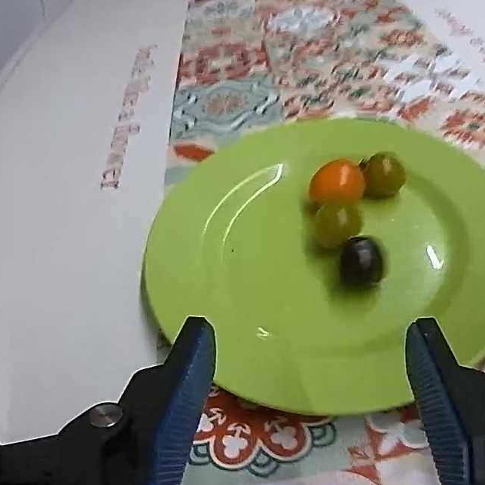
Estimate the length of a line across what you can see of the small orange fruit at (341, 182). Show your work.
Real span ≈ 3.4 cm
Edges: (310, 182), (365, 182)
Span in pixels = 365 - 310 = 55 px
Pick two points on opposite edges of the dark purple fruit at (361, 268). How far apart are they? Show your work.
Real span ≈ 2.7 cm
Edges: (361, 236), (361, 288)
Span in pixels = 288 - 236 = 52 px
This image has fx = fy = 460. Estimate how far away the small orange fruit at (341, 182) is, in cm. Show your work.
Distance = focal length × real span / span in pixels = 460 × 3.4 / 55 = 28.4 cm
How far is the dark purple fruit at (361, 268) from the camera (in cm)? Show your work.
Distance = focal length × real span / span in pixels = 460 × 2.7 / 52 = 23.9 cm
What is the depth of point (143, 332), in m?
0.242
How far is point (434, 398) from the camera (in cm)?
8.7
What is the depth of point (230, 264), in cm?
26.6
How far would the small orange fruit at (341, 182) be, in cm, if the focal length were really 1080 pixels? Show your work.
Distance = focal length × real span / span in pixels = 1080 × 3.4 / 55 = 66.8 cm
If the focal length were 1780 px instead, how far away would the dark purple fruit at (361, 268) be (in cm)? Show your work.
Distance = focal length × real span / span in pixels = 1780 × 2.7 / 52 = 92.4 cm
